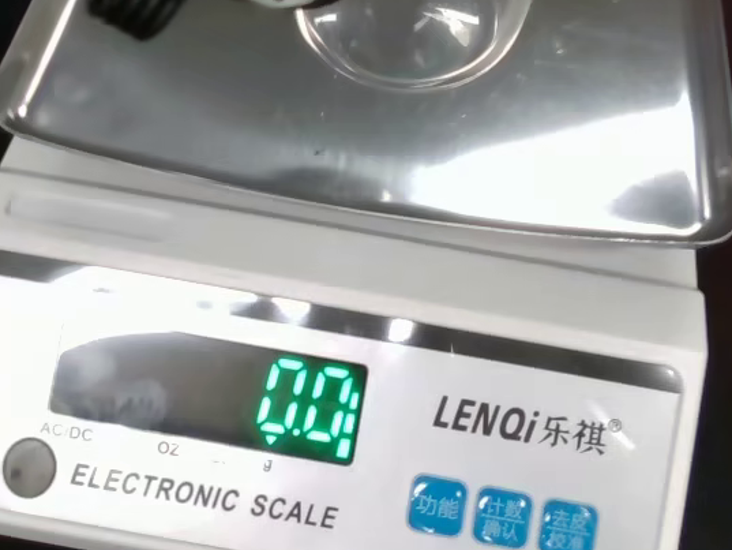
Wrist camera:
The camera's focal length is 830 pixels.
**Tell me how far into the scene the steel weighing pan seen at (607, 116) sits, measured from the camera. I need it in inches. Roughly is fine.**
About 9 in.

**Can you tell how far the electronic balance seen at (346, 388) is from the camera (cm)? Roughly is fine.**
Its depth is about 21 cm.

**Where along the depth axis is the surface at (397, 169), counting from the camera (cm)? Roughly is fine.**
It's 21 cm away.

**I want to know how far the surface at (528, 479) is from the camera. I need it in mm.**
The depth is 207 mm.

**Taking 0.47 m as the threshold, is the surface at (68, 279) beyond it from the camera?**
No.

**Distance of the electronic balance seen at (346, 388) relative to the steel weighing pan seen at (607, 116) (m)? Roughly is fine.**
I'd say 0.10 m.

